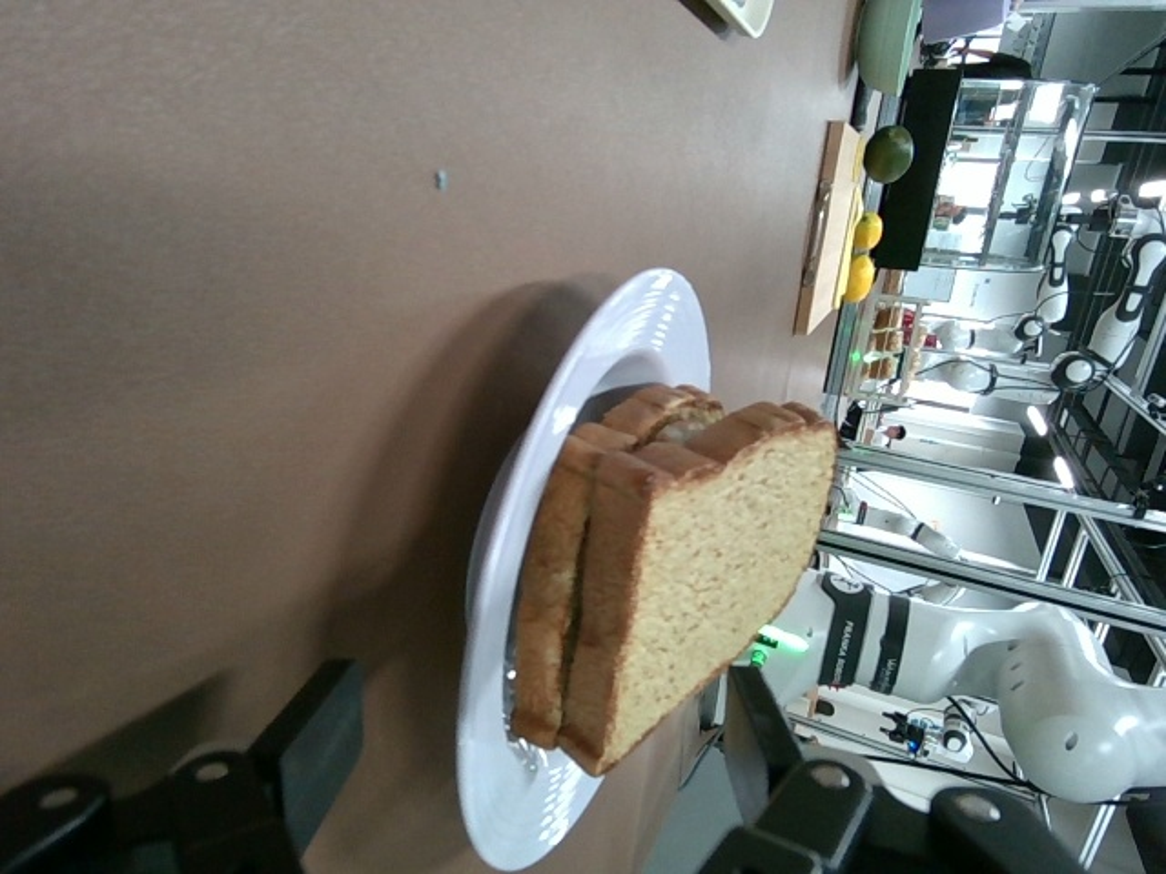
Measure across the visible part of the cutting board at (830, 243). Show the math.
True size ≈ 23.7 cm
Endpoints: (815, 328), (852, 127)
Apparent size = √((852 - 815)² + (328 - 127)²) = 204 px
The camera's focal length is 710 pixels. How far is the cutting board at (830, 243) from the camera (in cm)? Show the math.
Depth = focal length × true size / apparent size = 710 × 23.7 / 204 = 82.5 cm
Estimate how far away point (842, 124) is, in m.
0.766
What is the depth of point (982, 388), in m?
2.311
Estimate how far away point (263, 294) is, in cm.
13.4
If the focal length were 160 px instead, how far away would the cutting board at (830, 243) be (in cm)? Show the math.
Depth = focal length × true size / apparent size = 160 × 23.7 / 204 = 18.6 cm
